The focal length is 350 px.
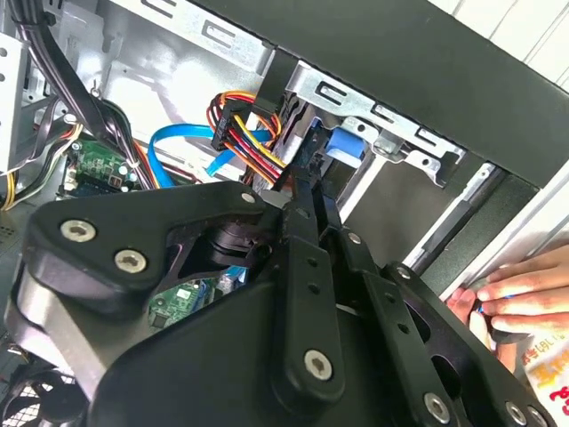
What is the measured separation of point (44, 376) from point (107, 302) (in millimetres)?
383

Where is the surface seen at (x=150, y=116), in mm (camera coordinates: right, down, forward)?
(-116, -83, 308)

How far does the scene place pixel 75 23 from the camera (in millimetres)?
218

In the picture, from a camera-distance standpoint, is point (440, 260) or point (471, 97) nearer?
point (471, 97)

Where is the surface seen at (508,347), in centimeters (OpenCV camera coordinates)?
(26.5, 15.9, 40.8)

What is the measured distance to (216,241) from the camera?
0.11 metres

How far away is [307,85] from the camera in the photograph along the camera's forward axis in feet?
0.45

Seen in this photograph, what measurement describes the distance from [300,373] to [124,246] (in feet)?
0.14

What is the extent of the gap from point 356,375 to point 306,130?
12.0 centimetres

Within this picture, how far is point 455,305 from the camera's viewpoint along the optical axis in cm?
41.2

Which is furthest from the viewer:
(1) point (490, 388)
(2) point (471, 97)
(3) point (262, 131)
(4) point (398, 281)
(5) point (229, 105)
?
(3) point (262, 131)

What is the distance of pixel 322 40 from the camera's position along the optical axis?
125 mm

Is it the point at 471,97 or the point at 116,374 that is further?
the point at 471,97

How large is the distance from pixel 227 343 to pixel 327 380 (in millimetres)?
20

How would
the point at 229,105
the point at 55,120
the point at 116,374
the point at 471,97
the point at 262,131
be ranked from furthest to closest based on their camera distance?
the point at 55,120
the point at 262,131
the point at 229,105
the point at 471,97
the point at 116,374

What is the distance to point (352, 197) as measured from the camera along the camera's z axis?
0.581 feet

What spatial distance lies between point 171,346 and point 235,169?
27.9cm

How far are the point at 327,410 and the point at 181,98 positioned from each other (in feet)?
0.95

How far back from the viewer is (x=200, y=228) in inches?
3.67

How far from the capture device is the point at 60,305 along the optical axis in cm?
6.5

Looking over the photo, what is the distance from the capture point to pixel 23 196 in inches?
12.40

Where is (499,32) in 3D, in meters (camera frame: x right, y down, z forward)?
(0.177, -0.147, 0.286)

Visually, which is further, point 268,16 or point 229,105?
point 229,105
